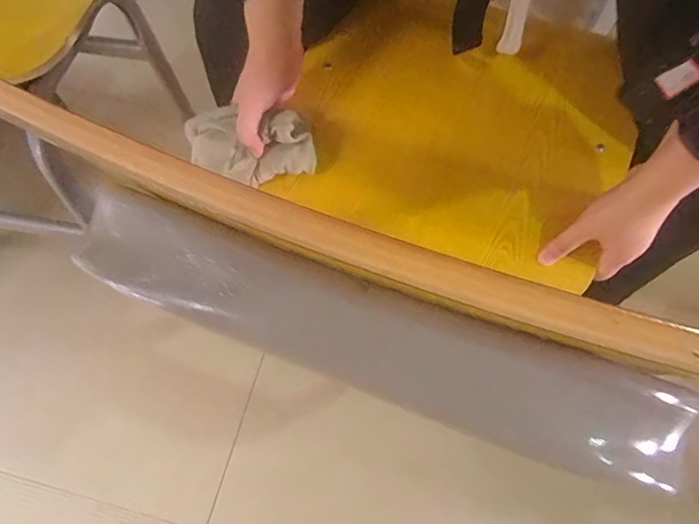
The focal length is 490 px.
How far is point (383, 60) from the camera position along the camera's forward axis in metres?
0.57

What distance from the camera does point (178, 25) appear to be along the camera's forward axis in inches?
59.90

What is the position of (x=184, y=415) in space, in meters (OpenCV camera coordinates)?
(-0.289, 0.269, 0.847)

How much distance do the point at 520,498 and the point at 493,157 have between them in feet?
1.94

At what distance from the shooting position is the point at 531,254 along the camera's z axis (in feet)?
1.61

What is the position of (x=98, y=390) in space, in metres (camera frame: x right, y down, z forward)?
(-0.457, 0.234, 0.876)

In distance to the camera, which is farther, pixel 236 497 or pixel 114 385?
pixel 114 385

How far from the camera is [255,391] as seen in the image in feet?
2.80

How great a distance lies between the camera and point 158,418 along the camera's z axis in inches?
33.31

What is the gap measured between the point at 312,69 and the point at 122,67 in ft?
2.74

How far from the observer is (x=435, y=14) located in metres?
0.58

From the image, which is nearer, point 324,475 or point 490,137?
point 490,137

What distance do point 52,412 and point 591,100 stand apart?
3.137 ft

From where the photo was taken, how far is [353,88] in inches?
22.06

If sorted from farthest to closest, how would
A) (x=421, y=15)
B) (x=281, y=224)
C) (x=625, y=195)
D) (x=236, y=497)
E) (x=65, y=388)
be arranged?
(x=65, y=388) → (x=236, y=497) → (x=421, y=15) → (x=625, y=195) → (x=281, y=224)

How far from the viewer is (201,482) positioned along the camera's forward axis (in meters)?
0.78

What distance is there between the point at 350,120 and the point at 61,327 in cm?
72.1

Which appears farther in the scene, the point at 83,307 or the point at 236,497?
the point at 83,307

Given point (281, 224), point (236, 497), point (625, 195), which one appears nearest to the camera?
point (281, 224)

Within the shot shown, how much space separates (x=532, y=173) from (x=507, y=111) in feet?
0.26

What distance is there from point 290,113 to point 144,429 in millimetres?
635

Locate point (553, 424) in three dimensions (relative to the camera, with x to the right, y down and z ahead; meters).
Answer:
(0.067, 0.053, 0.160)

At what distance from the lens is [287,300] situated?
0.17m
